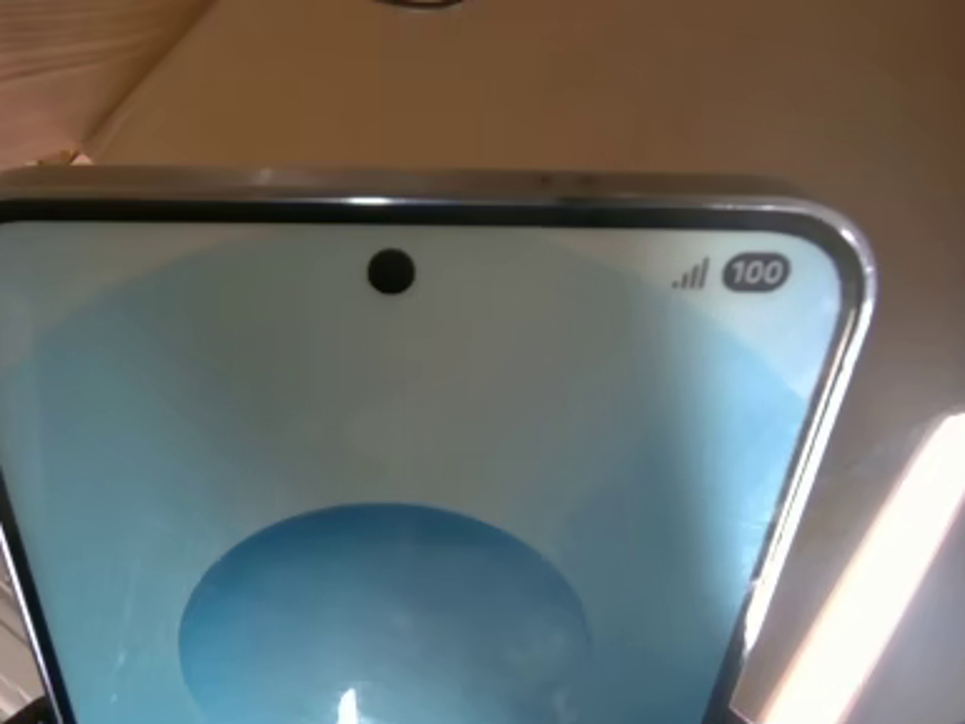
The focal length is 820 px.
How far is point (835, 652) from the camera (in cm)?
191.2
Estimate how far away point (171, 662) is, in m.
0.080
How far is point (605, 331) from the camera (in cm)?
6.2
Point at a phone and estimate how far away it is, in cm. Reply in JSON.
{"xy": [394, 417], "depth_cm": 6.6}
